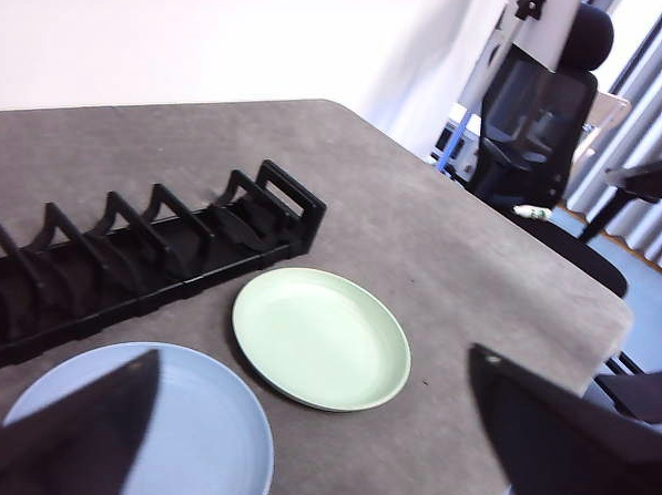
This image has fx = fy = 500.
Query: Pushed sideways the short way to the frame's border, which border does the rack seen at (x=39, y=297) hit, right or left?
A. left
B. right
Result: A.
Query: With pixel x increasing to the right, is the blue plate seen at (x=202, y=471)'s x-coordinate minus the image centre's x negative or positive?
A. positive
B. negative
Result: B.
Query: Between saying the rack seen at (x=39, y=297) is on the photo's right and saying it is on the photo's left, which is accurate, the second or the first?
A. the second
B. the first
Result: A.
